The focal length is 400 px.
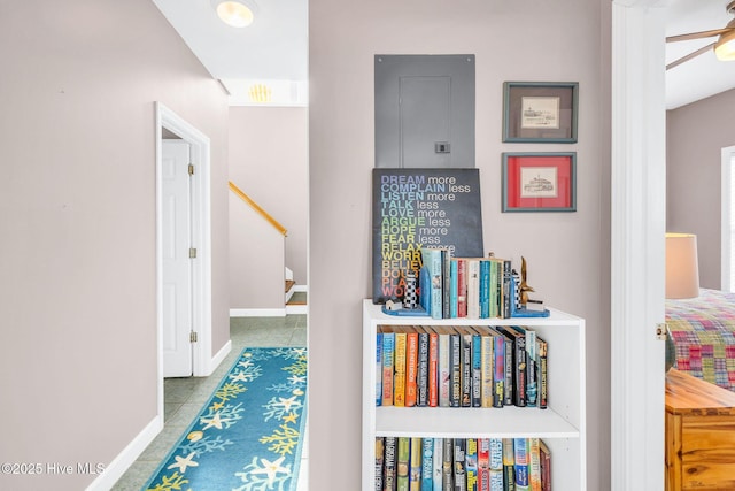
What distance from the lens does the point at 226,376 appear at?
3219mm

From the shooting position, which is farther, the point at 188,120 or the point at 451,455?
the point at 188,120

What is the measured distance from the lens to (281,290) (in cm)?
523

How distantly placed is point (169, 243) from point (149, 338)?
3.52 feet

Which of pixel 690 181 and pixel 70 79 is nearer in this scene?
pixel 70 79

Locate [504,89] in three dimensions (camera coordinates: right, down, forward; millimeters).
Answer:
(530, -603, 1532)

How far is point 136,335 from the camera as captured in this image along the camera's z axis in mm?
2145

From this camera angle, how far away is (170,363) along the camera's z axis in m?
3.20

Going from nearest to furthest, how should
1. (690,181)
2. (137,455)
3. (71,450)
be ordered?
(71,450) < (137,455) < (690,181)

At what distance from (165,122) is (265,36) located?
0.84 m

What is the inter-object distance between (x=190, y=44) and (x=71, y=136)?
4.80 ft

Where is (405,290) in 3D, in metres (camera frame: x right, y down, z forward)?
(0.13, 0.15, 1.34)

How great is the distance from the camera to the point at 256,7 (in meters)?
2.16

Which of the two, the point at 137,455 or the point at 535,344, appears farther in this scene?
the point at 137,455

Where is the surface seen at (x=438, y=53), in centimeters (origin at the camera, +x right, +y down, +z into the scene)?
(27, -74, 153)

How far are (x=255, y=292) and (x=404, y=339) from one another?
13.9ft

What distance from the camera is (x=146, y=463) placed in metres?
2.06

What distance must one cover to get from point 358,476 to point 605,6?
2048mm

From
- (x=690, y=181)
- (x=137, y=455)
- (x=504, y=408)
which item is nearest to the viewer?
(x=504, y=408)

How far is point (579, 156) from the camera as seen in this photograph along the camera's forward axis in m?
1.55

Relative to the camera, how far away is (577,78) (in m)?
1.55

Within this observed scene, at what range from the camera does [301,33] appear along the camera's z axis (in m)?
2.51

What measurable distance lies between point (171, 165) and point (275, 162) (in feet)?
11.3
